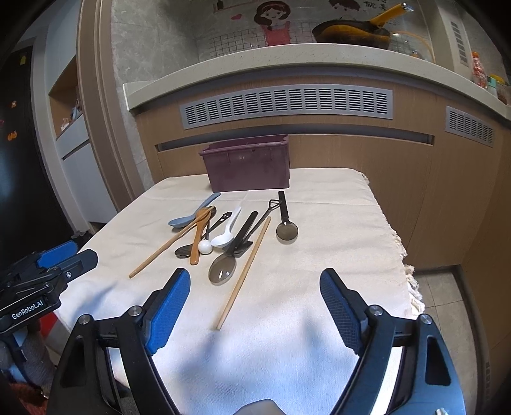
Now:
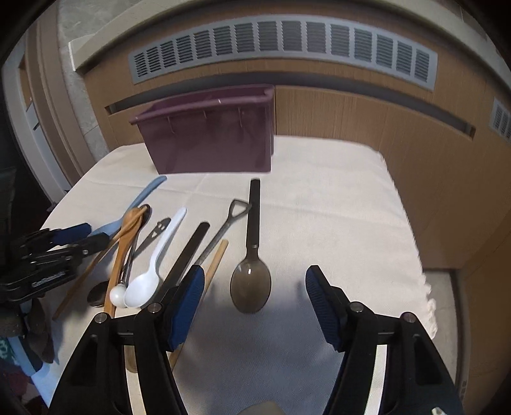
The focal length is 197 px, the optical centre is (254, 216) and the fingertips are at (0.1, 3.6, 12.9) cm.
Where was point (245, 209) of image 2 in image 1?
[278, 203]
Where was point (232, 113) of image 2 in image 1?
[266, 151]
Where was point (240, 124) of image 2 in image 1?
[271, 157]
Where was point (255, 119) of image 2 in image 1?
[279, 155]
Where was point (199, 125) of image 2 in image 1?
[245, 159]
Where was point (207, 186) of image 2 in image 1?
[251, 196]
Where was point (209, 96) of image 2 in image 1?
[247, 142]
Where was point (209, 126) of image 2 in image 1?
[252, 159]
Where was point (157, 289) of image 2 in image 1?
[231, 240]
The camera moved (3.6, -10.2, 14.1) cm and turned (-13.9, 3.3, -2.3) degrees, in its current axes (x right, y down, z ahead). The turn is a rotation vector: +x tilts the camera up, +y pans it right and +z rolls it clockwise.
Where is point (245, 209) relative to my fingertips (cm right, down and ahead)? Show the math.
Same point in image 1: (278, 203)
Lens distortion: small
Corrected for the turn = (278, 203) rotated by (13.9, -3.3, 2.3) degrees = (269, 154)
Disparity in y = 154 - 209 = -55 px
Pixels from centre = 154 - 216 = -62 px
Depth = (focal length × move down - pixels from centre × move ahead) / disparity = (197 × (-10.2) - (-62) × 14.1) / (-55) = (-2009.4 - (-874.2)) / (-55) = -1135.2 / (-55) = 20.6 cm
Right of the camera = (x - centre x) × depth / focal length = (245 - 254) × 20.6 / 197 = -0.9 cm
Down from the camera = (y - centre y) × depth / focal length = (209 - 216) × 20.6 / 197 = -0.7 cm
Offset = (right, down, depth) - fingertips = (-0.9, -0.7, 20.6) - (0.1, 3.6, 12.9) = (-1.0, -4.3, 7.7) cm
Between the fingers? no
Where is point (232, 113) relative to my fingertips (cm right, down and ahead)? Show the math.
Same point in image 1: (266, 151)
Lens distortion: too large to triangulate
Depth ≈ 19.4 cm
Right of the camera ≈ -2.4 cm
Down from the camera ≈ -11.3 cm
Offset = (right, down, depth) - fingertips = (-2.4, -11.3, 19.4) - (0.1, 3.6, 12.9) = (-2.5, -14.9, 6.5) cm
Between the fingers? no
